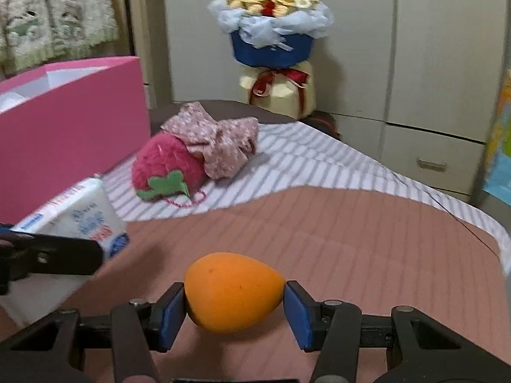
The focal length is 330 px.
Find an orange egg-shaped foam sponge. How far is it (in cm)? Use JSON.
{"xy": [233, 290], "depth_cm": 13.0}
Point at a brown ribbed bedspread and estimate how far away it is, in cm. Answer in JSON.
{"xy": [377, 251], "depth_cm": 22.8}
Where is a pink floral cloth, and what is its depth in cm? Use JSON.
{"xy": [226, 144], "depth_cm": 27.2}
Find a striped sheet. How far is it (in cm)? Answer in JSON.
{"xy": [294, 156], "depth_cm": 34.4}
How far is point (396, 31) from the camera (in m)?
0.706
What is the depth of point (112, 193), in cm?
30.0
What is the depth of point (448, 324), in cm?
17.1
